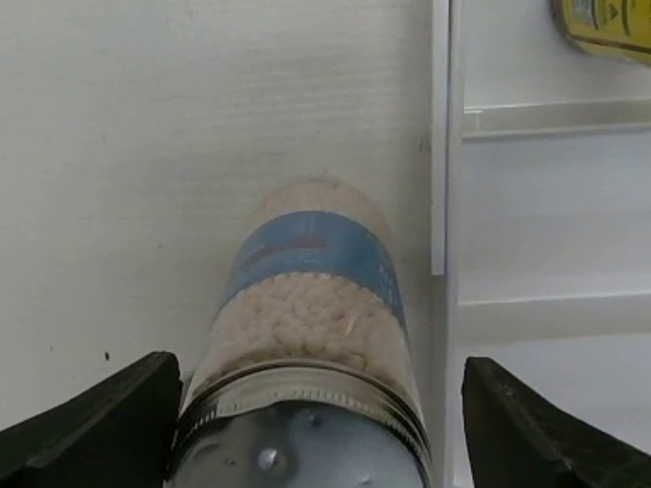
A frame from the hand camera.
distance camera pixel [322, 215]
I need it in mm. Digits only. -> 214
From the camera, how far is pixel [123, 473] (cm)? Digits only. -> 11.2
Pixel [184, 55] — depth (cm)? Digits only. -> 24.9
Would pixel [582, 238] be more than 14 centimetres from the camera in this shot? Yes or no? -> yes
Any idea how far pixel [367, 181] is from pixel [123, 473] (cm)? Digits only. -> 17.3
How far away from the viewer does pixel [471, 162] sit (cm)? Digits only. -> 25.3
